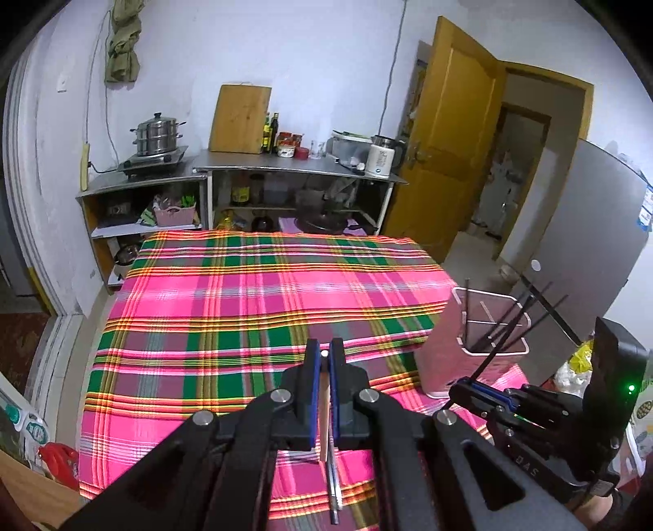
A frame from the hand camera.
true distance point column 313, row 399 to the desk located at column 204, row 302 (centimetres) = 36.8
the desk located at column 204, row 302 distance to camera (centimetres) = 39.1
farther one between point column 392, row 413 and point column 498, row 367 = point column 498, row 367
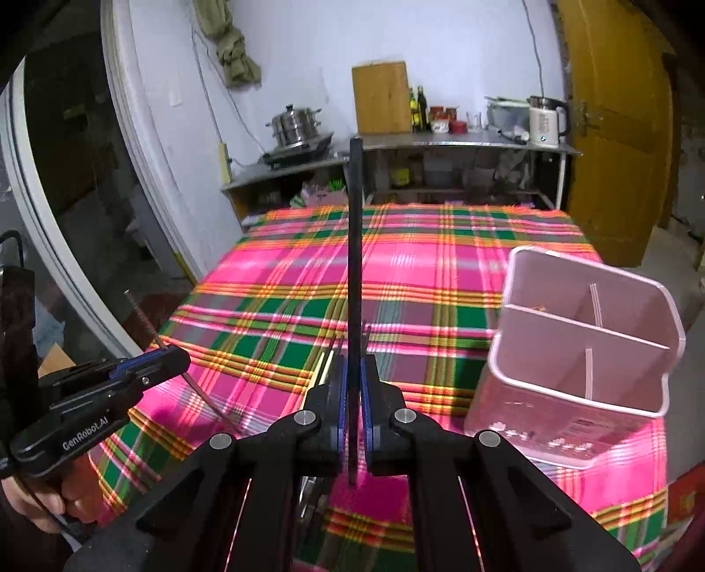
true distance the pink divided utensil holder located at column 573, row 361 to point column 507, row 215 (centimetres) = 41.9
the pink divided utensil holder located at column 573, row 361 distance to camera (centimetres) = 13.8
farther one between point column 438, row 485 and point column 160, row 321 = point column 160, row 321
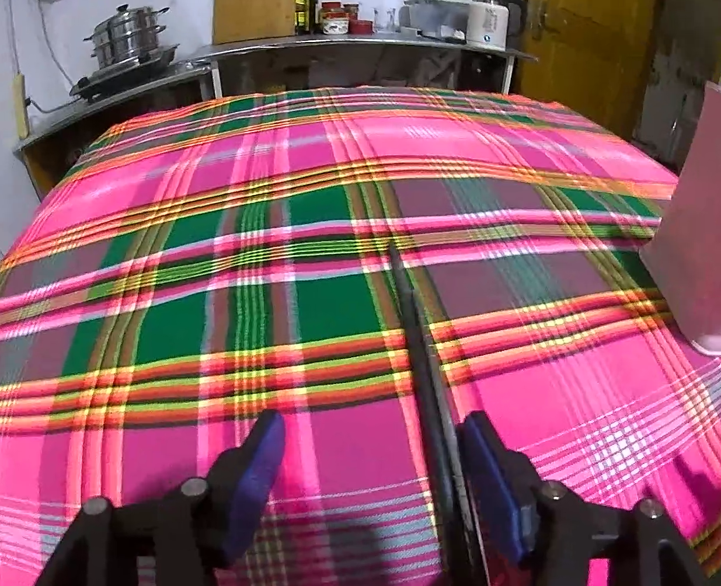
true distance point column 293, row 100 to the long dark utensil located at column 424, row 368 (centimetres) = 38.8
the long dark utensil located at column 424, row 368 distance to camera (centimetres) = 13.5
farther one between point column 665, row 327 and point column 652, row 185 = point column 652, row 185
